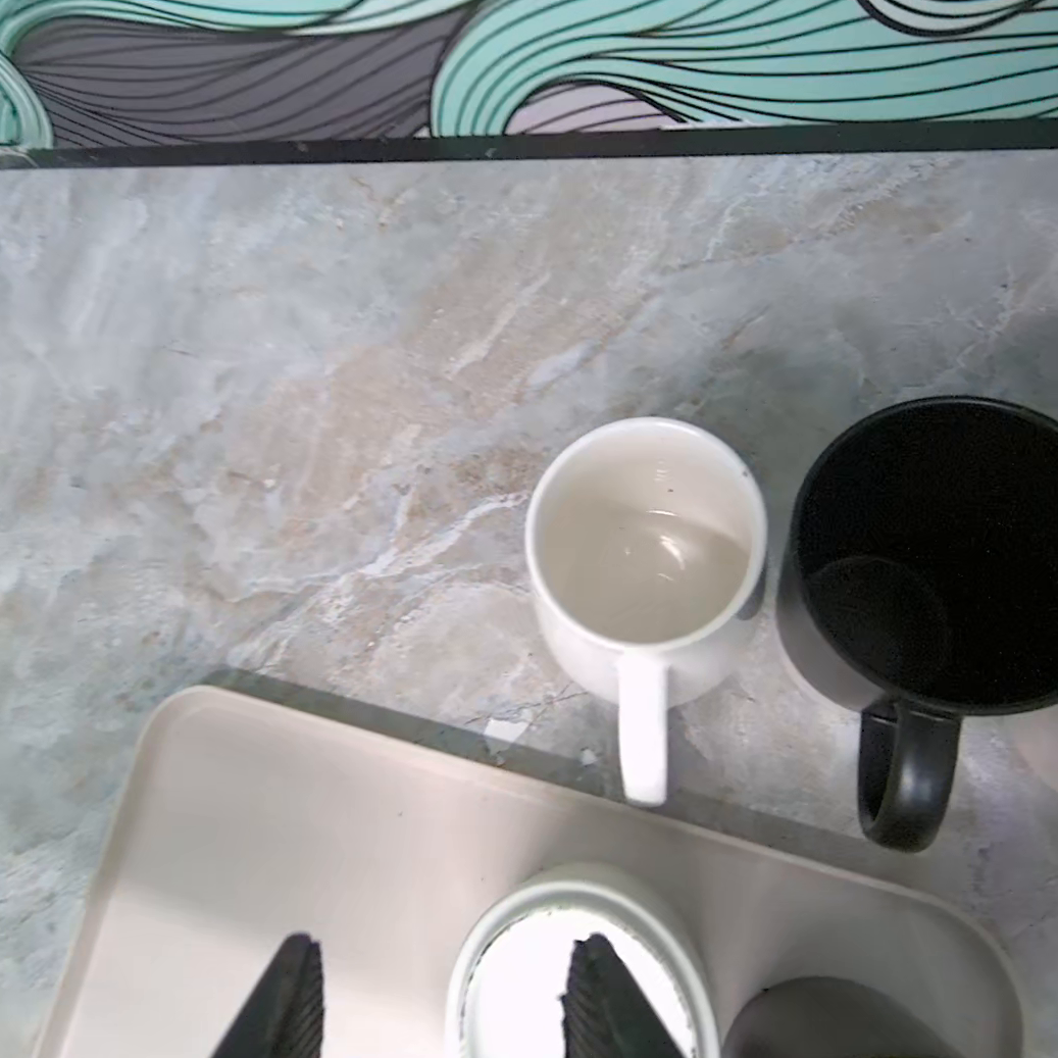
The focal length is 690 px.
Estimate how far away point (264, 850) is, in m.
0.331
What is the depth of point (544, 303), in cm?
37.8
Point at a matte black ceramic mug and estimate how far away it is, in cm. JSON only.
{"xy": [973, 569], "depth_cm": 25.5}
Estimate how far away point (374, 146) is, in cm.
46.3
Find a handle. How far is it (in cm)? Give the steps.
Position in the image: (912, 735)
Edges: (899, 849), (912, 704)
Size in the image = sqrt((912 - 899)^2 + (849 - 704)^2) = 146 px
Actual size: about 4.2 cm
Distance = focal length * actual size / size in the image = 690 * 4.2 / 146 = 19.8 cm
